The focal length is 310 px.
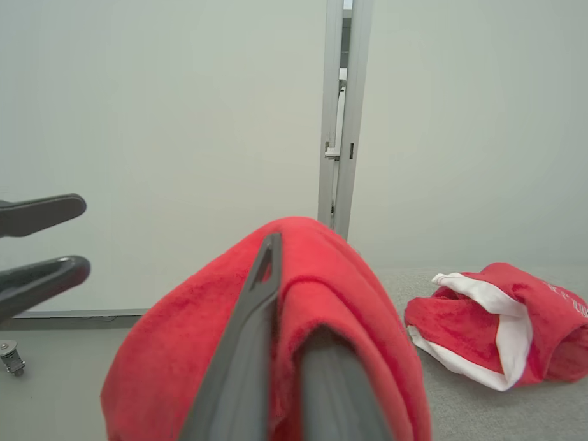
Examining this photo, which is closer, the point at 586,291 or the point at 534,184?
the point at 586,291

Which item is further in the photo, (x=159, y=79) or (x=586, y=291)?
(x=159, y=79)

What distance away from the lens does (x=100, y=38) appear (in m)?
0.56

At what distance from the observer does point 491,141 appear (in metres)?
0.72

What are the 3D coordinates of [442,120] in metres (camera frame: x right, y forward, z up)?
(0.320, 0.690, 0.217)

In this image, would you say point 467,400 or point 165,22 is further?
point 165,22

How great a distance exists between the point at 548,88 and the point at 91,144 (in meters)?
0.99

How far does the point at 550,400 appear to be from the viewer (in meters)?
0.28

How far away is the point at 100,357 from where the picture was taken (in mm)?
736

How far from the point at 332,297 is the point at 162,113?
2.152 ft

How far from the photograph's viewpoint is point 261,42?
59.9 centimetres

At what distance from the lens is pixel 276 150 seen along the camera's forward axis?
0.68 metres

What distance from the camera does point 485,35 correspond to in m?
0.63

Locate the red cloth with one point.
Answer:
[167, 366]

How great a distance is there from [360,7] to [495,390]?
63.9 centimetres

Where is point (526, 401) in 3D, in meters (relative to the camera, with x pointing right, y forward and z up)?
(0.203, 0.277, -0.158)

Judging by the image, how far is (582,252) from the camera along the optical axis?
864mm

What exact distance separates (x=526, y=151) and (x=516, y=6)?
0.998ft
